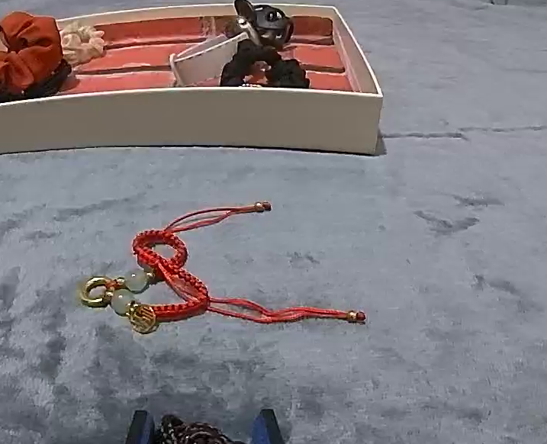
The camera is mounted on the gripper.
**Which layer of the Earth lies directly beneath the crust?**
The mantle lies directly beneath the Earth's crust.

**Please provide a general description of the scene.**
A bracelet with pale beads and gold-coloured ornaments lies on a soft, blue-grey fabric surface. Behind it is a shallow, light-coloured box holding several hair accessories, including scrunchies. The two jaws of a gripper are visible at the bottom edge, with a dark, braided-looking item between them.

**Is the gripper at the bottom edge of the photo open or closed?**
The gripper appears to be open, as its two jaws are visibly apart.

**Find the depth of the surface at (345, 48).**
From the viewpoint of this photo, the surface at (345, 48) is 35.2 cm away.

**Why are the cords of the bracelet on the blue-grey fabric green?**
The cords of the bracelet are in fact red, not green.

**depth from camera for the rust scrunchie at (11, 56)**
The distance from the camera to the rust scrunchie at (11, 56) comes out to 29.7 cm.

